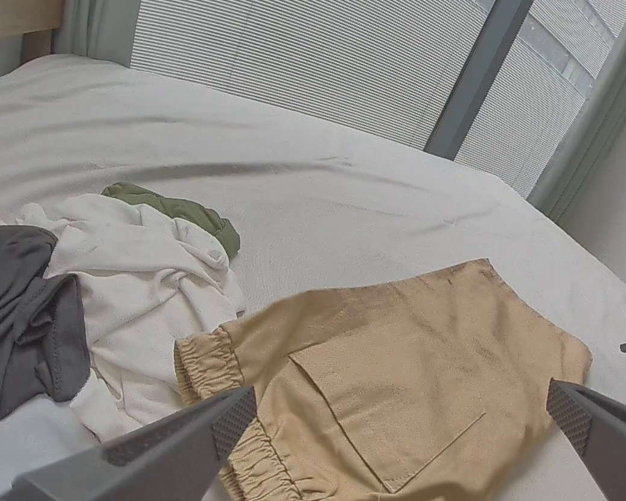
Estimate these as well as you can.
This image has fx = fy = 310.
estimated depth of the point at column 324, row 96 = 45.8 inches.
nearer item, the point at column 586, row 136 vs the point at column 412, row 6 = The point at column 412, row 6.
distance the point at column 539, row 37 to the point at column 498, row 55 = 11.5 inches.
the point at column 509, row 165 to the point at column 586, row 136 straight line = 19.8 inches.
the point at column 498, row 55 z-depth = 40.7 inches.
greater camera distance (the point at column 539, row 37, the point at column 509, row 165) = The point at column 509, row 165.
distance from the point at column 324, row 96 to the point at column 555, row 80 = 47.3 inches.
